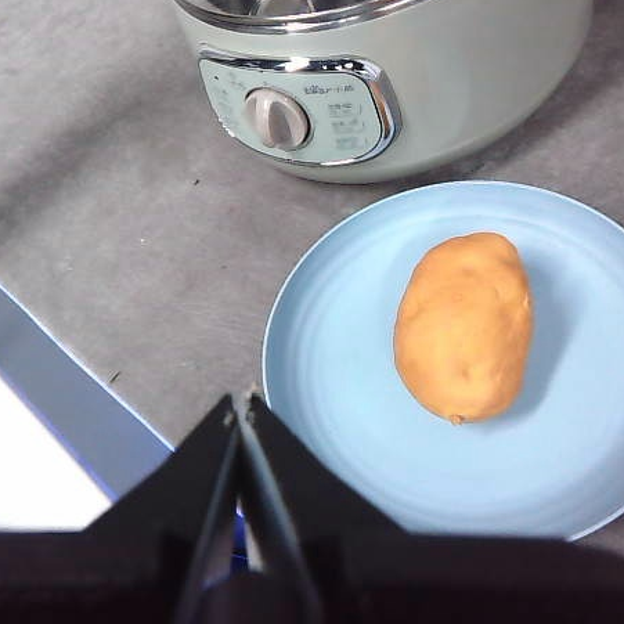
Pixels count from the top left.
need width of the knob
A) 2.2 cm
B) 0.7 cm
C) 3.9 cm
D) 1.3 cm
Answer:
C) 3.9 cm
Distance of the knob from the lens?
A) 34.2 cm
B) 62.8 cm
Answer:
A) 34.2 cm
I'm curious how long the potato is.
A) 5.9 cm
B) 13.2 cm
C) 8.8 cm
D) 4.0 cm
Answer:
C) 8.8 cm
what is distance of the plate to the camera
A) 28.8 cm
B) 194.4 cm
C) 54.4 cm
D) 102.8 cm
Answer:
A) 28.8 cm
